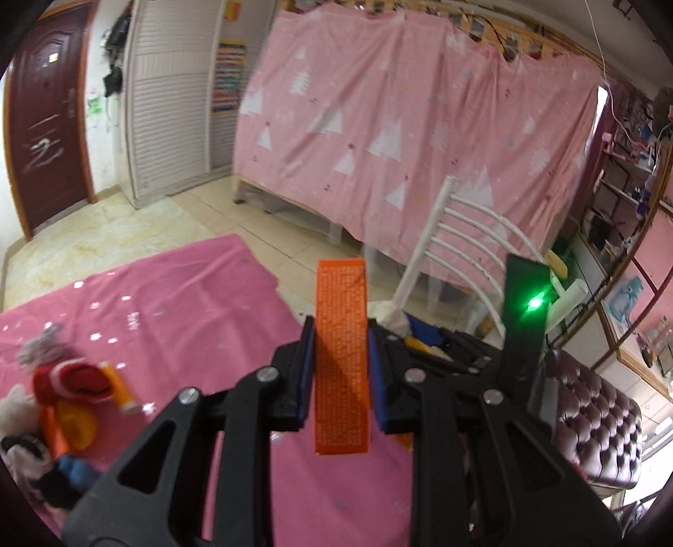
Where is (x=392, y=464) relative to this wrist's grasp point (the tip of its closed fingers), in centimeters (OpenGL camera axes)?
(4.1, -12.4, -2.8)

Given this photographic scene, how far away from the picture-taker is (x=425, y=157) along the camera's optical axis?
114.0 centimetres

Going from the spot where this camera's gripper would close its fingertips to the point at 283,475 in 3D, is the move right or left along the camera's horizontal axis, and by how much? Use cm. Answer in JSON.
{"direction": "left", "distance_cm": 4.1}

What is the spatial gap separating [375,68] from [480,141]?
65.7 centimetres

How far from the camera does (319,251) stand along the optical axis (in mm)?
1619

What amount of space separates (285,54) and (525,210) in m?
1.648

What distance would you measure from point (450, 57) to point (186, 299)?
4.584 ft

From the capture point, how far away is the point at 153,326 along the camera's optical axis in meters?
0.207

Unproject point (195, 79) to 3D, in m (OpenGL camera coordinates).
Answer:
(-1.148, 1.470, -1.410)

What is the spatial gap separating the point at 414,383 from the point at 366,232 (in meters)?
1.311

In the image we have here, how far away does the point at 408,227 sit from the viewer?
1264 millimetres

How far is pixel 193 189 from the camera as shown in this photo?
6.456ft

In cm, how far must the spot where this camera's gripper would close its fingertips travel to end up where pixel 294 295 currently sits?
120.8

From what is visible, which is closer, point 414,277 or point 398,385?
point 398,385

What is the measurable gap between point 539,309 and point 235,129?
264.8 centimetres

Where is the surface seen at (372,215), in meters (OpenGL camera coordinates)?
(0.163, 0.261, -1.318)

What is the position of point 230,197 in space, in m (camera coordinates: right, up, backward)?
(-0.902, 0.560, -1.948)

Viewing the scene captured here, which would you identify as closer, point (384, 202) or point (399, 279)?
point (384, 202)

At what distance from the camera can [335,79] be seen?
3.856ft

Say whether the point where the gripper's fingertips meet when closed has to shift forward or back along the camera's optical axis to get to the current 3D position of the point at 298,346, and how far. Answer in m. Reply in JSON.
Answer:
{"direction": "back", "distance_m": 0.033}

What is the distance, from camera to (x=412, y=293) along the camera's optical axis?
1.457 meters

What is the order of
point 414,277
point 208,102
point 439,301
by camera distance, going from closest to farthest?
1. point 414,277
2. point 439,301
3. point 208,102

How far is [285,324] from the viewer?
253 millimetres

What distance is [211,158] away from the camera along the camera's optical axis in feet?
6.768

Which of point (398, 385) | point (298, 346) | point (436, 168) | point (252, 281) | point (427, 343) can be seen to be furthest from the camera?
point (436, 168)

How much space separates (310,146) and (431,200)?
2.450 ft
